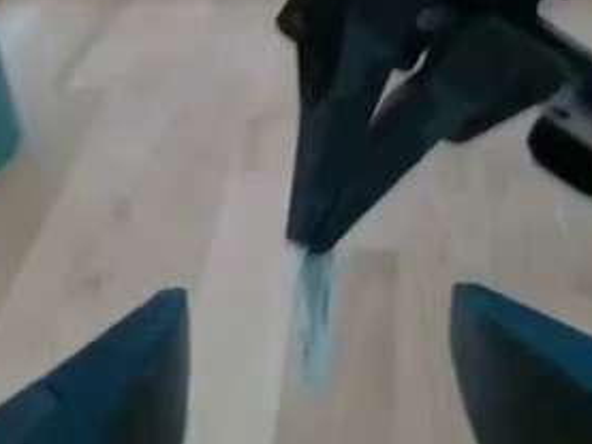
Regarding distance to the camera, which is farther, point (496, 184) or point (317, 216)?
point (496, 184)

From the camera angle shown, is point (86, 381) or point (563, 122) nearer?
point (86, 381)

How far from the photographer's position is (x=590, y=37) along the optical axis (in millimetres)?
453

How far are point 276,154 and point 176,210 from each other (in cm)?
6.6

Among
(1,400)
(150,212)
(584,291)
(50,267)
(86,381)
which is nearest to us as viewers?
(86,381)

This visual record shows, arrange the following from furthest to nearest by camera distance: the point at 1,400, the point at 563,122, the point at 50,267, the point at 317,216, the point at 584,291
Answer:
1. the point at 50,267
2. the point at 584,291
3. the point at 1,400
4. the point at 563,122
5. the point at 317,216

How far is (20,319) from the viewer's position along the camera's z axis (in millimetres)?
318

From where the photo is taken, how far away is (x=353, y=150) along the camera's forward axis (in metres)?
0.17

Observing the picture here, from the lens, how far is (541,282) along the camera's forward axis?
320 mm

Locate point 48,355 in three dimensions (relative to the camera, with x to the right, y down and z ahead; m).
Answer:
(-0.110, 0.059, 0.303)

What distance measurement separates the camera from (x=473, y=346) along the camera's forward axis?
0.327ft

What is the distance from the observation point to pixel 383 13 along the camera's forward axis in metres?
0.17

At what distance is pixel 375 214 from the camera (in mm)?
354

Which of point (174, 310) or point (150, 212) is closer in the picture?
point (174, 310)

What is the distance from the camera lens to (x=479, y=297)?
0.10m

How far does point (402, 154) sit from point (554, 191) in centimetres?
20.9

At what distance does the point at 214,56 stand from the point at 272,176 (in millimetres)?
129

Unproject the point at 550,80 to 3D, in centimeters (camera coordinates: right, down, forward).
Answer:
(6.7, -3.8, 18.5)

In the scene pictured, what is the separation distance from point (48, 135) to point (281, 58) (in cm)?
15.9

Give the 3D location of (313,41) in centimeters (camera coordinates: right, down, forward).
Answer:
(0.4, -5.0, 19.1)

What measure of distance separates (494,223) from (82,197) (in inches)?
8.52

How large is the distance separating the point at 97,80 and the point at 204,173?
126 mm

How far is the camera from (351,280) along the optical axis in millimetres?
326
